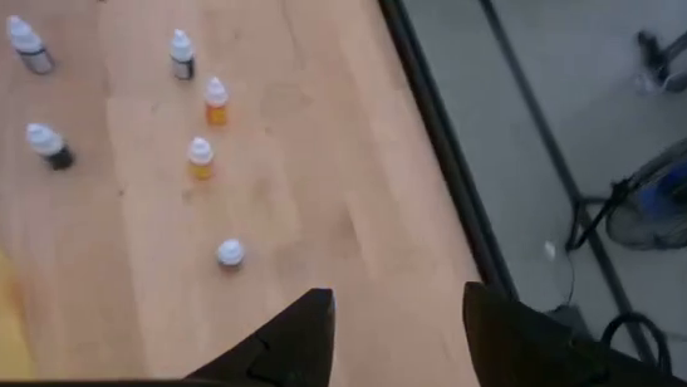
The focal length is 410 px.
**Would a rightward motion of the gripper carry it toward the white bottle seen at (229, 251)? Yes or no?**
No

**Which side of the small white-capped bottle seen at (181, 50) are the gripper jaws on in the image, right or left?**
Right

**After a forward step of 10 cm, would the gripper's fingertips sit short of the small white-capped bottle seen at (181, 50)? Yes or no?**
Yes

